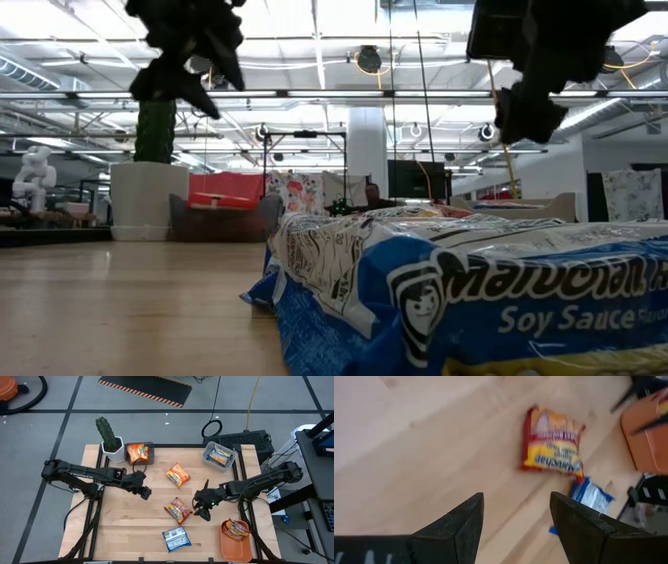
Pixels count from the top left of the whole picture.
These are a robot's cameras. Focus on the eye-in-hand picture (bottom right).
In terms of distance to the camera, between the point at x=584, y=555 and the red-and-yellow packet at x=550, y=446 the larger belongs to the red-and-yellow packet at x=550, y=446.
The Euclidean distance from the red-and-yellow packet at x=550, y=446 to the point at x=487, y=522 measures 0.15 meters.
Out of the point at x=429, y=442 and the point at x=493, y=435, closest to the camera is the point at x=429, y=442.
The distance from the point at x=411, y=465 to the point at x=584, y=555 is 0.20 meters.
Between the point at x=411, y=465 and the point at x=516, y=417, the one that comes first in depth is the point at x=411, y=465.
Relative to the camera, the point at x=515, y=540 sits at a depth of 0.28 meters.
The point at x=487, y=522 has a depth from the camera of 0.26 meters.
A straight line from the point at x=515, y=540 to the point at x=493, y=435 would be 0.17 meters long.
